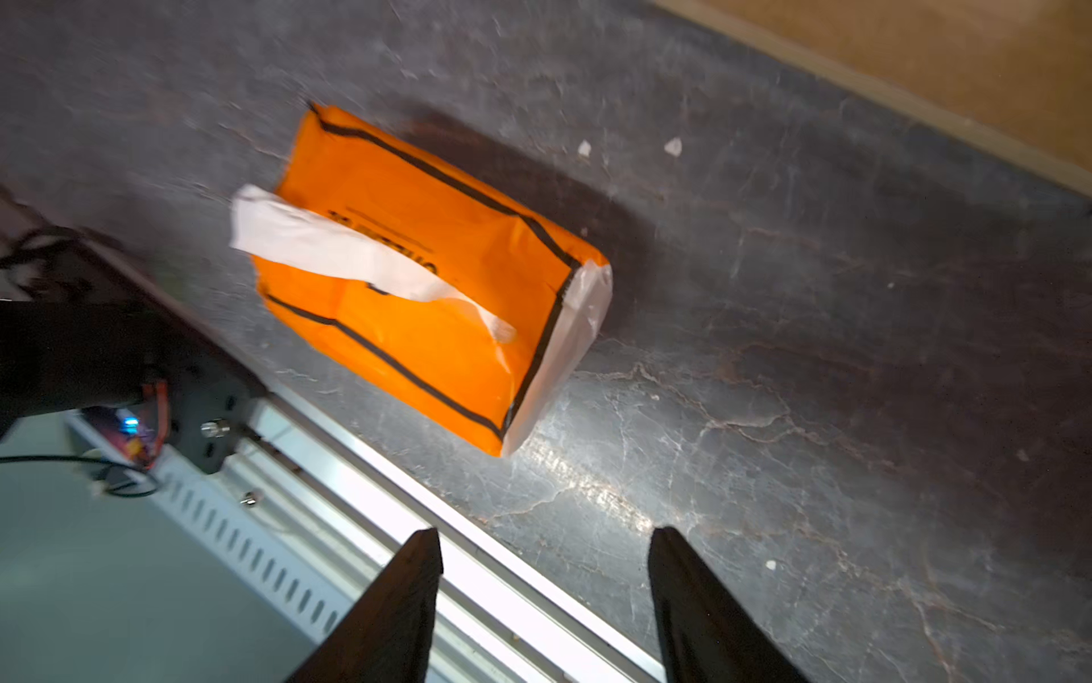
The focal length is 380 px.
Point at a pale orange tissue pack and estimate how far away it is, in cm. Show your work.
Location: (422, 278)
Endpoints: (277, 190), (572, 369)
Size in pixels = √((572 - 277)² + (369 - 190)²) = 345 px
Real size ≈ 14.0 cm
Distance from the camera = focal length × real size / size in pixels = 380 × 14.0 / 345 = 15.4 cm
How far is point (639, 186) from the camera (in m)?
0.212
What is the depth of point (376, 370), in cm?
17.3
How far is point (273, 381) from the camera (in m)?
0.260
